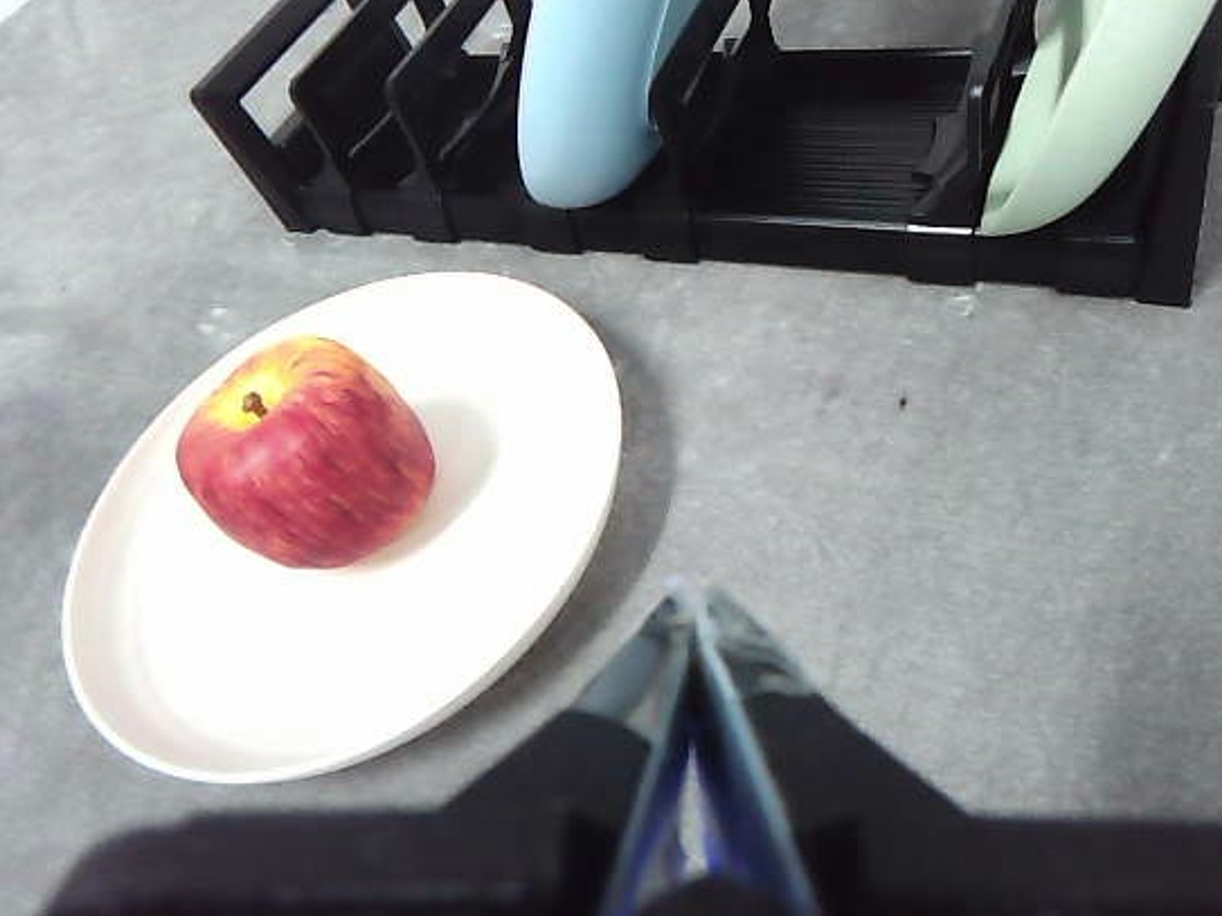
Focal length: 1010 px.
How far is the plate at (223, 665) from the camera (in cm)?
31.5
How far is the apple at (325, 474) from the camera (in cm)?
32.5
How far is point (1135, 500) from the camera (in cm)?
29.3
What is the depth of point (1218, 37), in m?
0.28
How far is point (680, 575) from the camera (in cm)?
31.9
